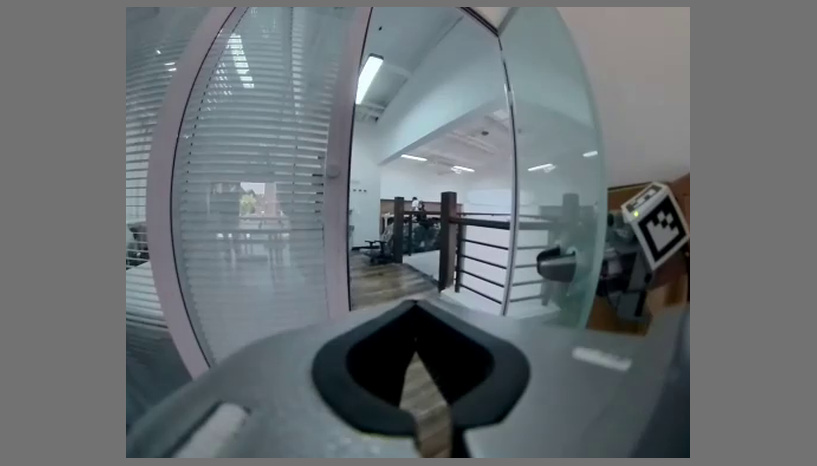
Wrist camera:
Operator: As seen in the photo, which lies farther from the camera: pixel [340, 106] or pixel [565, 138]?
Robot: pixel [565, 138]
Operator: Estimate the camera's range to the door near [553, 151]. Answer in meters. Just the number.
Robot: 0.78
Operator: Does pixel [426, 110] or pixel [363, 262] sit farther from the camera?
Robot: pixel [363, 262]
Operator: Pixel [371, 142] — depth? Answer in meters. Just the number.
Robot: 3.63
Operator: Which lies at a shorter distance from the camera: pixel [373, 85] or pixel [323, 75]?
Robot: pixel [323, 75]
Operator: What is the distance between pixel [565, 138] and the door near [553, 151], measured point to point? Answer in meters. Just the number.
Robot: 0.10
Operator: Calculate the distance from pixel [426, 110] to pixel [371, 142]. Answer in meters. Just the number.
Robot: 1.93
